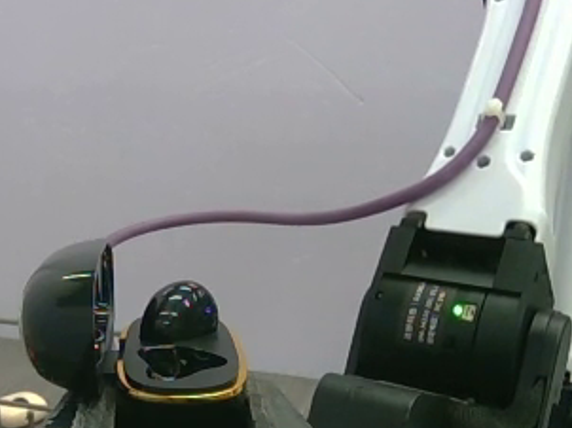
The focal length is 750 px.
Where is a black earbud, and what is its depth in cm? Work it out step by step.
Position in the image: (182, 311)
Edges: (142, 319), (214, 304)
Size in pixels = √((214 - 142)² + (319 - 304)²) = 74 px
True size ≈ 1.4 cm
Distance from the camera = focal length × true size / size in pixels = 750 × 1.4 / 74 = 14.2 cm
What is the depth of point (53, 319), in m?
0.128
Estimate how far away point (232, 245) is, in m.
0.876
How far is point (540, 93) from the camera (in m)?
0.332
